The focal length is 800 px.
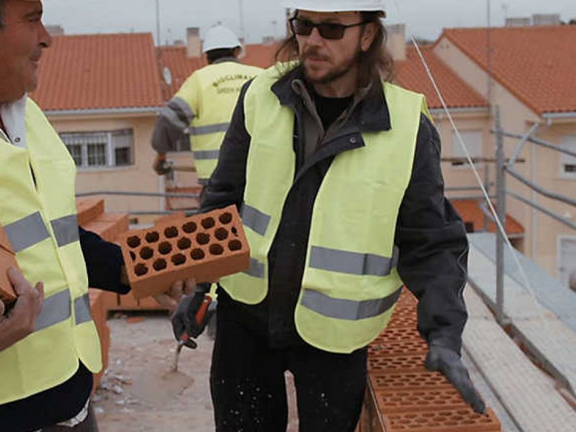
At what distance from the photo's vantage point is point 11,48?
192 cm

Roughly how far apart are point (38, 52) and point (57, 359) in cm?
80

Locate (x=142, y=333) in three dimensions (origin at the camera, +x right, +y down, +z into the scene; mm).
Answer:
(-1111, 897, 6023)

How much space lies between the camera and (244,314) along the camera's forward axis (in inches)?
114

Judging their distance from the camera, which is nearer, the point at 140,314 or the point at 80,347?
the point at 80,347

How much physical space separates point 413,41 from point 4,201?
244 cm

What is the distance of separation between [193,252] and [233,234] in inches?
5.4

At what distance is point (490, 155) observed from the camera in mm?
23027

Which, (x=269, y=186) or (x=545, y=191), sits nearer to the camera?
(x=269, y=186)

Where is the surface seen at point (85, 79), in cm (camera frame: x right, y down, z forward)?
(-597, -404, 2311)

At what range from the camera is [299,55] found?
2.97m

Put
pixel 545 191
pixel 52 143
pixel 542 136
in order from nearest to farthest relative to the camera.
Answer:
pixel 52 143
pixel 545 191
pixel 542 136

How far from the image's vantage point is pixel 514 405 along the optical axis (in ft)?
14.2

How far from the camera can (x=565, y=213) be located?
22.3 m

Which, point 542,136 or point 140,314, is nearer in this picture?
point 140,314

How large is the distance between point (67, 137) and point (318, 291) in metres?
19.6

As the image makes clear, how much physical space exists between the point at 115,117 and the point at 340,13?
62.5ft

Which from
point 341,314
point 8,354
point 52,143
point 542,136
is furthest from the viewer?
point 542,136

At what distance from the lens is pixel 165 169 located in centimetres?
701

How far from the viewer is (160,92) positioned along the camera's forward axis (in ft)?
71.3

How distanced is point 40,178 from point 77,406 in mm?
623

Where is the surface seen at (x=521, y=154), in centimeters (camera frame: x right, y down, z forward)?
(639, -168, 2217)

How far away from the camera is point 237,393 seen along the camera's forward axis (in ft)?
9.55
